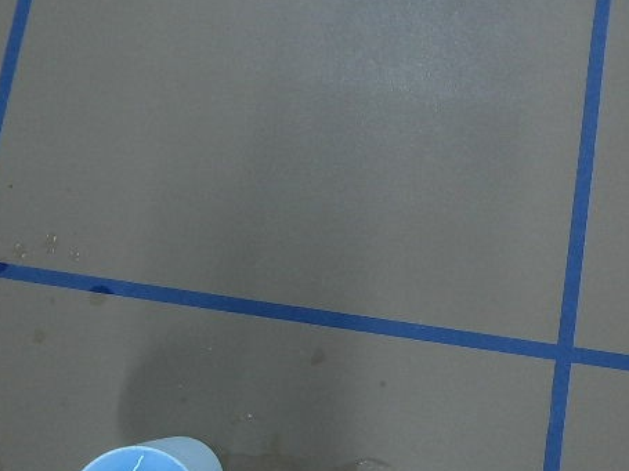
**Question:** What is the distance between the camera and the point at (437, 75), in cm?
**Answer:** 42.4

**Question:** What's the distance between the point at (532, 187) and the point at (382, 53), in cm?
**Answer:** 13.5

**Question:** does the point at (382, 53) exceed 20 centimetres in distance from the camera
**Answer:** Yes

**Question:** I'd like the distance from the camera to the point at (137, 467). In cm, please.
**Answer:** 39.9

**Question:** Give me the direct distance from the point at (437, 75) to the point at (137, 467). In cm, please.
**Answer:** 31.6

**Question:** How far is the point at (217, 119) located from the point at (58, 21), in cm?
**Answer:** 13.4

